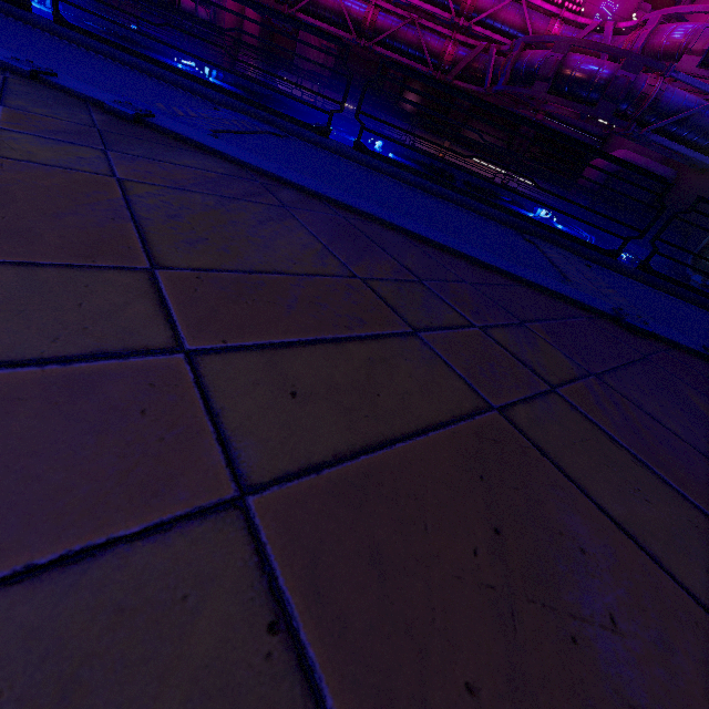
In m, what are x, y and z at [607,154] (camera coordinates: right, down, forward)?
(3.81, -3.01, 5.34)

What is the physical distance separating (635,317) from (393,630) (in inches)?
126

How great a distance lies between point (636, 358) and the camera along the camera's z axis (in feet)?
7.22

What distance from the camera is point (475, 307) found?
1949 millimetres

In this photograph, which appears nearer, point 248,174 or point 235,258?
point 235,258

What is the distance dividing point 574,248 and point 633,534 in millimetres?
6184

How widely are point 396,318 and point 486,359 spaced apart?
42 cm

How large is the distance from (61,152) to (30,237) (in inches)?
38.0

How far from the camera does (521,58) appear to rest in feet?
55.2

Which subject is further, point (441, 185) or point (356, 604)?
point (441, 185)

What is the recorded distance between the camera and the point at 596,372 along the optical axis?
179cm

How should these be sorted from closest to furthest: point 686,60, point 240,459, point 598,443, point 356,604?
1. point 356,604
2. point 240,459
3. point 598,443
4. point 686,60

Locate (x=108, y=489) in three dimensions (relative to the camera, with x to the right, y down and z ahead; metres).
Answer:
(-0.42, 0.23, 0.61)

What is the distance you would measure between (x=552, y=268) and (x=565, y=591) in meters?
4.27

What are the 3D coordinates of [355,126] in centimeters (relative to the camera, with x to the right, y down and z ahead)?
(2, -1014, 1580)

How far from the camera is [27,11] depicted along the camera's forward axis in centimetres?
576

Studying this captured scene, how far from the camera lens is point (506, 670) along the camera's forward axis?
1.95ft

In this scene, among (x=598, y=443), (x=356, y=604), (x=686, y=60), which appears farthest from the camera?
(x=686, y=60)

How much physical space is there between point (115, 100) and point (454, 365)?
3.17m

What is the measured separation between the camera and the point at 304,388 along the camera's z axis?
38.3 inches

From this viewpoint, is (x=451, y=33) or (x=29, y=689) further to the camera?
(x=451, y=33)

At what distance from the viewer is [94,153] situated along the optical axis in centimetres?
185

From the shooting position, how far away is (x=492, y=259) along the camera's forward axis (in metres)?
2.85
